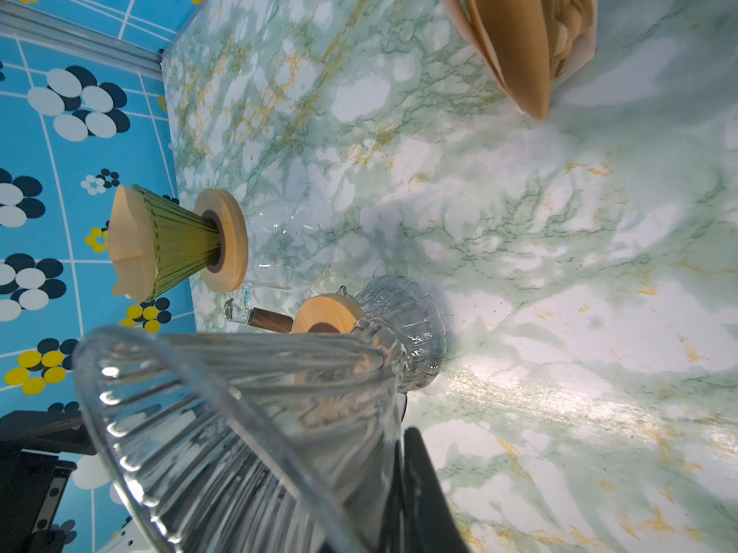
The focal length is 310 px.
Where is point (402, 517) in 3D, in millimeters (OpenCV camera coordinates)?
(8, 49, 67)

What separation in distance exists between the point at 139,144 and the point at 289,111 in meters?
0.522

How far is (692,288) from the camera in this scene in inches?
6.82

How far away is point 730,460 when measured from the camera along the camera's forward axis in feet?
0.564

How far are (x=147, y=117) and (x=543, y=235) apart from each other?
0.871 m

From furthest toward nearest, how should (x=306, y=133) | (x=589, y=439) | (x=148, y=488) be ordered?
(x=306, y=133) > (x=589, y=439) > (x=148, y=488)

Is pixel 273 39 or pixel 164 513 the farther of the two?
pixel 273 39

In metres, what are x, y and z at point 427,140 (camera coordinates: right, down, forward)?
(0.055, -0.119, 0.280)

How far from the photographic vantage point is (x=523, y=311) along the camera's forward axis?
0.242 metres

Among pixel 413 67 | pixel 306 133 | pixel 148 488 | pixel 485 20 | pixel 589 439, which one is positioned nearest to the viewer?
pixel 148 488

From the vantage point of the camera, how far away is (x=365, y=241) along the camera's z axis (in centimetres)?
34.8

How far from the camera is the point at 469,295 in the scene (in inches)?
10.70

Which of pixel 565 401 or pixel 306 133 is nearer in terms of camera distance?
pixel 565 401

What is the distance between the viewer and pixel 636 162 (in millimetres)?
183

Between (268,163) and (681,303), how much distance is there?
47.1cm

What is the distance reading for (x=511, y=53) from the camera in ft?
0.557

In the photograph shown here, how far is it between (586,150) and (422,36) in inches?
6.82

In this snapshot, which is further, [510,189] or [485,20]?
[510,189]

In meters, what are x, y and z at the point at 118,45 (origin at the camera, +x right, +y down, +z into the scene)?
(-0.517, -0.450, 0.670)

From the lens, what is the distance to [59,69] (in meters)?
0.634

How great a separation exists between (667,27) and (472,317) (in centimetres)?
21.9

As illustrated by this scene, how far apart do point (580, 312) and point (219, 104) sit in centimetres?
59.2

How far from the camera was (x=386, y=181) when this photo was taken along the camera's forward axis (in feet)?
1.043
